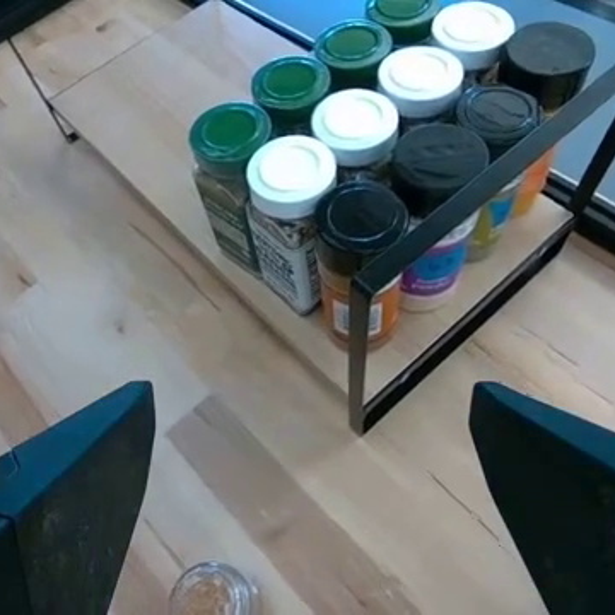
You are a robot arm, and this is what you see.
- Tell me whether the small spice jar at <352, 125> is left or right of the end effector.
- I'd say right.
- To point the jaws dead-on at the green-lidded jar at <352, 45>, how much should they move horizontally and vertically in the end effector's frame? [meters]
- Shift 0.040 meters to the right and 0.087 meters up.
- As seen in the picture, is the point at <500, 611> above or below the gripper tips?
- The point at <500, 611> appears below the gripper tips in the picture.
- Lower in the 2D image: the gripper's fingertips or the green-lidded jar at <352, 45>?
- In the 2D image, the gripper's fingertips appear lower than the green-lidded jar at <352, 45>.
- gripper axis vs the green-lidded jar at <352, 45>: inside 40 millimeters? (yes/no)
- No.
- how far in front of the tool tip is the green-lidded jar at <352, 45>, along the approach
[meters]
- 0.253 meters along the approach axis.
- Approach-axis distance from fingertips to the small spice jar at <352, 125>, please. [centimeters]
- Close to 20.3 centimeters.
